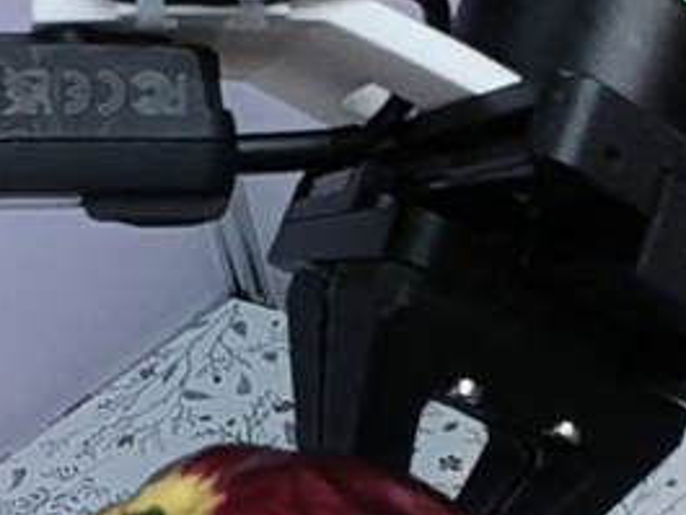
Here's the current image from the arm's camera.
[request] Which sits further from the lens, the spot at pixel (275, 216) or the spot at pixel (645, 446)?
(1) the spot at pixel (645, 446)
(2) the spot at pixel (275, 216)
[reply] 2
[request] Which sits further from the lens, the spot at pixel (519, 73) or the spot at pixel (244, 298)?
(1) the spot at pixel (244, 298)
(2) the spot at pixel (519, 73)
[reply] 1
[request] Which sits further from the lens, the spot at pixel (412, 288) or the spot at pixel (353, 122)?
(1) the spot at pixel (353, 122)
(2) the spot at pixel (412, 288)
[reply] 1
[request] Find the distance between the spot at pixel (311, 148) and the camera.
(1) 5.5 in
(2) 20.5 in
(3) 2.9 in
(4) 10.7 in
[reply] 1
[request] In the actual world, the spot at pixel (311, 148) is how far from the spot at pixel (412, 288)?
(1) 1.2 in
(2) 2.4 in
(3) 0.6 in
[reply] 1
